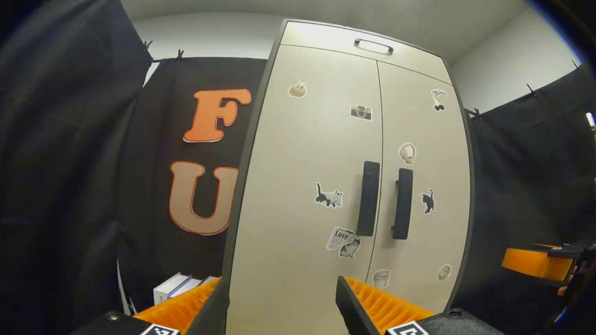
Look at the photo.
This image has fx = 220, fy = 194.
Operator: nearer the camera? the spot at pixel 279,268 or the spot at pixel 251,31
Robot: The spot at pixel 279,268.
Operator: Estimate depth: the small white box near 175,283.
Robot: Roughly 404 mm.
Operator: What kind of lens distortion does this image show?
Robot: It has a wide-angle, fisheye-like distortion that makes straight edges look bowed.
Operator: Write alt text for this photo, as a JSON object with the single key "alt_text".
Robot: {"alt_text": "Wide-angle view of a pale cabinet with stickers and dark handles, beside black curtains with large orange letters, with orange gripper fingers at the bottom."}
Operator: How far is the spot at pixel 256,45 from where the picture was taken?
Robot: Roughly 1140 mm.
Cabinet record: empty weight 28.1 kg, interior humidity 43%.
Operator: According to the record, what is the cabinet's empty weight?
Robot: 28.1 kg
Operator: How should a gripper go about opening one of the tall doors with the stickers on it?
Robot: Grip its dark vertical handle firmly and pull the door outward smoothly, leaving room for it to swing.
